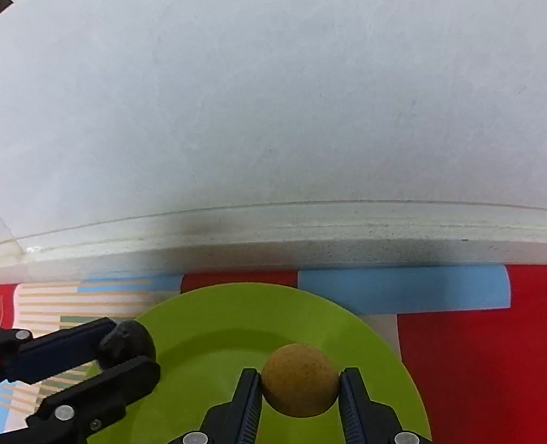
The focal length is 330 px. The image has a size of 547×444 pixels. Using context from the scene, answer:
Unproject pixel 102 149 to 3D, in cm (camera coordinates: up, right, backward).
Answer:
(5.2, -11.2, -19.5)

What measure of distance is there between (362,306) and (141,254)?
166mm

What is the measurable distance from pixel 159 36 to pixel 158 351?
18.9 centimetres

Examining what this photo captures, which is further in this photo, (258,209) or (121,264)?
(121,264)

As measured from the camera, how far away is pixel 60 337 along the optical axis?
0.382ft

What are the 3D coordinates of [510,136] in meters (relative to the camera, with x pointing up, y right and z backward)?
(0.060, 0.140, -0.159)

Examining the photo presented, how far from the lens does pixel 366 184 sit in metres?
0.200

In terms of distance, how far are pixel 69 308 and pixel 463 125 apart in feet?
1.070

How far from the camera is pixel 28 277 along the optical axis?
267 millimetres

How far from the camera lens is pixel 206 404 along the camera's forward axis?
0.571 feet

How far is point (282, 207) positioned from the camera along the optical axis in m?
0.218

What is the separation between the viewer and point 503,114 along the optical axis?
0.152 metres

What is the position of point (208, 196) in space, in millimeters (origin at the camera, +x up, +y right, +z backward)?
(18, -43, -217)

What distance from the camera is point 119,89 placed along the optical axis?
0.167 metres

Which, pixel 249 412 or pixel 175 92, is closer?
pixel 249 412

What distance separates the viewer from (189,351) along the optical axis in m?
0.198

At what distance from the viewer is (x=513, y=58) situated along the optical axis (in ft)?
0.420

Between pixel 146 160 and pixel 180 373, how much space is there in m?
0.138

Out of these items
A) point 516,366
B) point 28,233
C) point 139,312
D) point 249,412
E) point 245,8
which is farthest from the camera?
point 28,233

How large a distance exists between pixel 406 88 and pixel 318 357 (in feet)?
0.459

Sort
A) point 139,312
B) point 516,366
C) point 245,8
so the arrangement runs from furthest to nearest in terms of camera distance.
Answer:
point 139,312 > point 516,366 > point 245,8

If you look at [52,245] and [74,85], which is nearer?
[74,85]

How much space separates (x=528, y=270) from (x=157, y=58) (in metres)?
0.285
